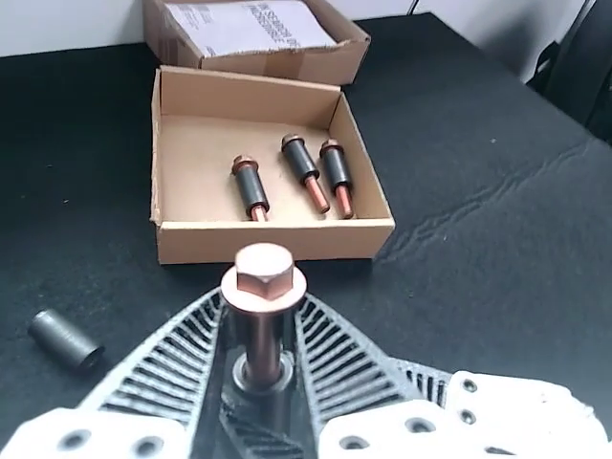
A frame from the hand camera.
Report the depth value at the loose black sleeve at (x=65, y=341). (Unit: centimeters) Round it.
22 cm
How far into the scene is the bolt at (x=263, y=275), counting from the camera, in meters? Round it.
0.11 m
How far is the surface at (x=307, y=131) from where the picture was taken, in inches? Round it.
15 in
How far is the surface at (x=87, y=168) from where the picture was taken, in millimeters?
303 mm
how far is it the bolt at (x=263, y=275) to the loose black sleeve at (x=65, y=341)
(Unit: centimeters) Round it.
16 cm
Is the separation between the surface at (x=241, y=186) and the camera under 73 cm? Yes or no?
yes
